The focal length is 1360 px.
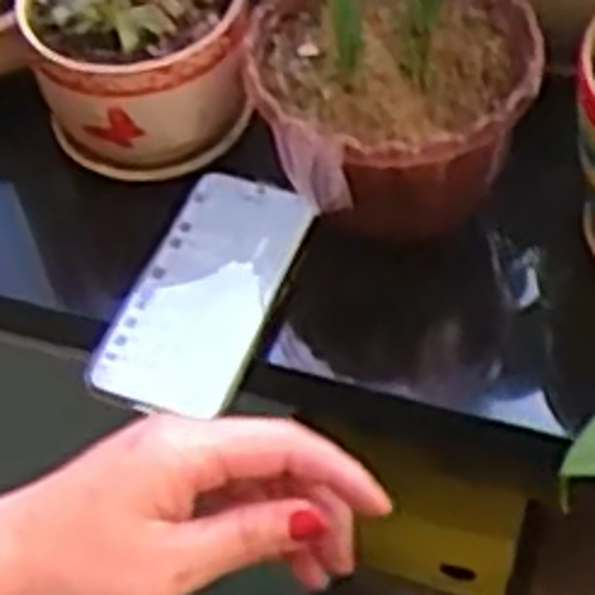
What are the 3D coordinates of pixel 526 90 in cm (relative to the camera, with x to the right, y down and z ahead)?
(10.9, -9.9, 64.5)

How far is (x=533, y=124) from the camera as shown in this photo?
2.657ft

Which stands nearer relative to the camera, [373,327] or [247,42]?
[247,42]

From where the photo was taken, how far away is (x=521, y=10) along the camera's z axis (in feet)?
2.194

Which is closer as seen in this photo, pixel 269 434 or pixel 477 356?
pixel 269 434

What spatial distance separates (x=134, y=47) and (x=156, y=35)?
13 mm

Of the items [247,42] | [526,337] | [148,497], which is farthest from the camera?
[526,337]

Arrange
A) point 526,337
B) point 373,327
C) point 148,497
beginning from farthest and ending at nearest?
point 526,337, point 373,327, point 148,497

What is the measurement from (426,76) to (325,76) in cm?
5.1

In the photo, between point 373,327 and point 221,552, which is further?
point 373,327

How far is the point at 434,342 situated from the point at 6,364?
34.5cm

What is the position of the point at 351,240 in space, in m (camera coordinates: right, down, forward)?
(0.029, -0.031, 0.736)

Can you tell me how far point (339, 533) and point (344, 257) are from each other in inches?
10.49

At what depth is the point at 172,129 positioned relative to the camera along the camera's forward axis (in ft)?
2.377

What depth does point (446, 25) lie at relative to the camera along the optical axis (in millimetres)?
665

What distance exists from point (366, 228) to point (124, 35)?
16.4 centimetres

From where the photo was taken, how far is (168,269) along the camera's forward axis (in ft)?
2.383

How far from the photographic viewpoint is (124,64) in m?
0.690

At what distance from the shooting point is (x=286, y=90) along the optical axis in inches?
26.41

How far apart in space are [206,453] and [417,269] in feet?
1.019

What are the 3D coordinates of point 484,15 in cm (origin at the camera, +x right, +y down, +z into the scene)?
(9.4, -14.1, 67.2)

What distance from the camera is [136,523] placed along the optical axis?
45.9cm

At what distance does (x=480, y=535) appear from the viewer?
3.179 ft
